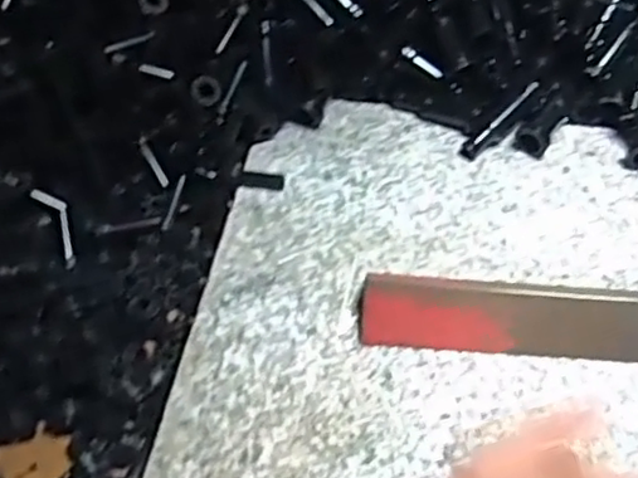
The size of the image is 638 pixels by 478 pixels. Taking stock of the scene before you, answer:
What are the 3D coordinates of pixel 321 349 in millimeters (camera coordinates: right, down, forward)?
(4, 62, 448)

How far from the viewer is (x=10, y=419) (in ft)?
1.46

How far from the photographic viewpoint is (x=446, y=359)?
1.435 ft

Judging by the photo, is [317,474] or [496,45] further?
[496,45]

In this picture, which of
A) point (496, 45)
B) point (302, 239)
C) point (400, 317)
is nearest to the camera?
point (400, 317)

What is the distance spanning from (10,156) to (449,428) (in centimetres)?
31.6

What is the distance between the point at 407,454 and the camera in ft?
1.33

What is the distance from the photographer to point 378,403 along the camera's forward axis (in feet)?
1.39

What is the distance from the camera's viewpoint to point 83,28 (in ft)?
1.84

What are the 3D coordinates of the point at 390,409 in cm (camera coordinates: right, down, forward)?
(4.0, 9.1, 42.0)

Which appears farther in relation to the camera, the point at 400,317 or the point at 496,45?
the point at 496,45

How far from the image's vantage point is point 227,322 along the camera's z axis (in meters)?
0.46

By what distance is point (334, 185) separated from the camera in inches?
20.77

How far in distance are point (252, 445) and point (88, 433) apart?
0.09m

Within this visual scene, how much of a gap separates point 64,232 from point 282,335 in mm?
161

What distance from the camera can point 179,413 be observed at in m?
0.43

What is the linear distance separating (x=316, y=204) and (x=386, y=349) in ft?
0.39

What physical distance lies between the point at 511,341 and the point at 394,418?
7.9 cm

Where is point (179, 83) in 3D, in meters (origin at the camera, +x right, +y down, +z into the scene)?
(-0.088, -0.102, 0.545)

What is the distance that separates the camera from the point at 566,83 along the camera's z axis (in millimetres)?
565

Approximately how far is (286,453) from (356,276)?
11.8 centimetres

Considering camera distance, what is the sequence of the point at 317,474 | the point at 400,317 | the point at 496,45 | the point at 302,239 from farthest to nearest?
1. the point at 496,45
2. the point at 302,239
3. the point at 400,317
4. the point at 317,474

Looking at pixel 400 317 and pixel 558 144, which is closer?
pixel 400 317
